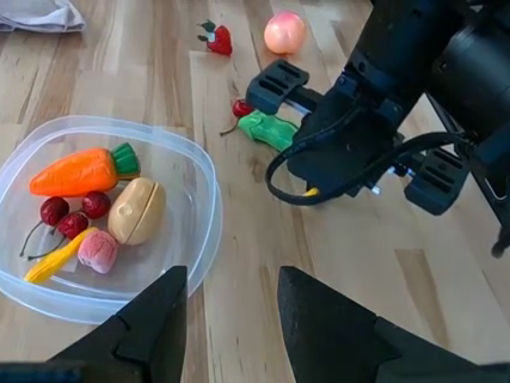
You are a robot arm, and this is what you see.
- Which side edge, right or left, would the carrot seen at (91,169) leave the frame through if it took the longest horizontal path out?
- right
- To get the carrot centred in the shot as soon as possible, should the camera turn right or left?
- left
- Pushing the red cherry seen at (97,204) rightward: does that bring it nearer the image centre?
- yes
